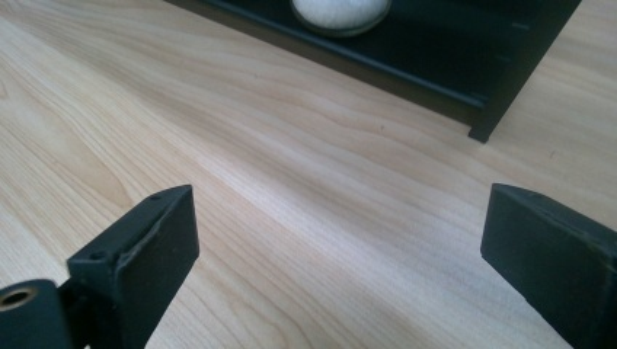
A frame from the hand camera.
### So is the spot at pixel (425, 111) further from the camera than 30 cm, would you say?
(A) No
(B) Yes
(A)

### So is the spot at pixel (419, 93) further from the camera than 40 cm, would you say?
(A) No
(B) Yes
(A)

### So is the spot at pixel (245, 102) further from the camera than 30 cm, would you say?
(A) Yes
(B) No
(B)

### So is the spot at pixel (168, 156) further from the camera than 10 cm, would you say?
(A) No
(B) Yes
(B)

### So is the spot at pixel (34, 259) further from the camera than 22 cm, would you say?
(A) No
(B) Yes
(A)

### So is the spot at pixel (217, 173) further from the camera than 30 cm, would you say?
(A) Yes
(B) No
(B)

